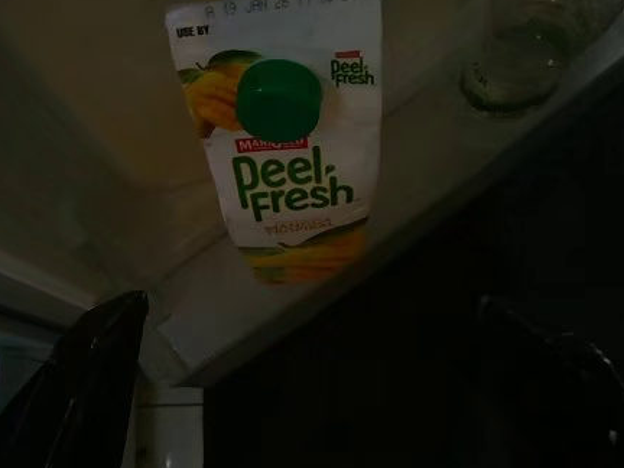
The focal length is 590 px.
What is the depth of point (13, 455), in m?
0.07
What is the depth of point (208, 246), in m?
0.34
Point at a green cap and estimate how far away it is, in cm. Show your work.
Pixel: (279, 96)
Opposite edges: (237, 101), (321, 101)
Span in pixels = 321 − 237 = 84 px
Real span ≈ 2.1 cm
Distance from the camera = focal length × real span ÷ span in pixels = 590 × 2.1 ÷ 84 = 14.8 cm
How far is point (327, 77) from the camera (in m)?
0.15
